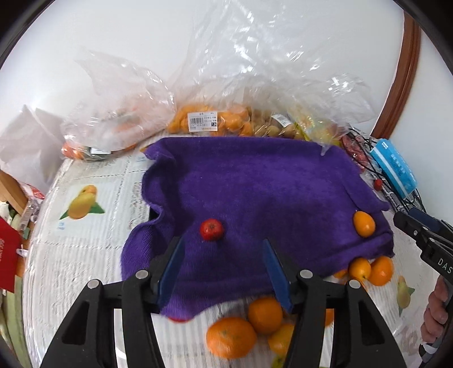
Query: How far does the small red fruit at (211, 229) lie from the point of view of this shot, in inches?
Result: 6.8 in from the camera.
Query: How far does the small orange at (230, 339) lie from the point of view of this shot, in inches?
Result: 4.1 in from the camera.
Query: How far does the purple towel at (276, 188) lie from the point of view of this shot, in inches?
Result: 9.5 in from the camera.
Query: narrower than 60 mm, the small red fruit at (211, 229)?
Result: yep
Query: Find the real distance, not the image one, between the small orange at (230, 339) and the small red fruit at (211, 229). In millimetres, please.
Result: Close to 108 mm.
